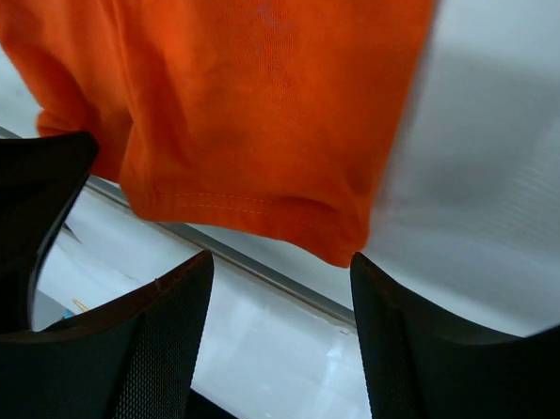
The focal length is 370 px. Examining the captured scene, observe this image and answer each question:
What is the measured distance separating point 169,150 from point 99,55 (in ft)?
0.18

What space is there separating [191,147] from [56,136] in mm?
82

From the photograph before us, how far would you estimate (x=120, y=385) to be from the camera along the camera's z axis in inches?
2.87

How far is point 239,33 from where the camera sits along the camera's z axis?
0.12 m

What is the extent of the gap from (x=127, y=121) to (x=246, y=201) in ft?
0.25

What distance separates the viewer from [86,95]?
0.637ft

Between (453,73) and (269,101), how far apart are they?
63 millimetres

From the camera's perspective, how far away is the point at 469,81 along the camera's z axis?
0.10 m

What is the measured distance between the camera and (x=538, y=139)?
0.10m

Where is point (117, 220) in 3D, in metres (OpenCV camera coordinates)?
(-0.128, 0.008, 0.294)

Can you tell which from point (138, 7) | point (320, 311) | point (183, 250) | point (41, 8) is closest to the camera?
point (138, 7)

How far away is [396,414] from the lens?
3.07 inches

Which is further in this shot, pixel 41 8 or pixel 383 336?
pixel 41 8

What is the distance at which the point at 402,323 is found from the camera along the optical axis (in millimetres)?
78

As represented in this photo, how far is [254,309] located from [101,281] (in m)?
0.29

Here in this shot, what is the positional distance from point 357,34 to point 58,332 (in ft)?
0.34

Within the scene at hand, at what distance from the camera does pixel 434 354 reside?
0.06m

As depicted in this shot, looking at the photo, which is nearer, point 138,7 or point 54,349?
point 54,349

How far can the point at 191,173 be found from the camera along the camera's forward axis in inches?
6.73

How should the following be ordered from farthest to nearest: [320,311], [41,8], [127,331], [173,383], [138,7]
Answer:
[320,311] → [41,8] → [138,7] → [173,383] → [127,331]

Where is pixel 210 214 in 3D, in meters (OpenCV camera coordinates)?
(-0.033, 0.002, 0.178)

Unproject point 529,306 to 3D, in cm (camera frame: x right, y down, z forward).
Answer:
(10.2, 4.0, 14.5)

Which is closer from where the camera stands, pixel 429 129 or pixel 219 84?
pixel 429 129
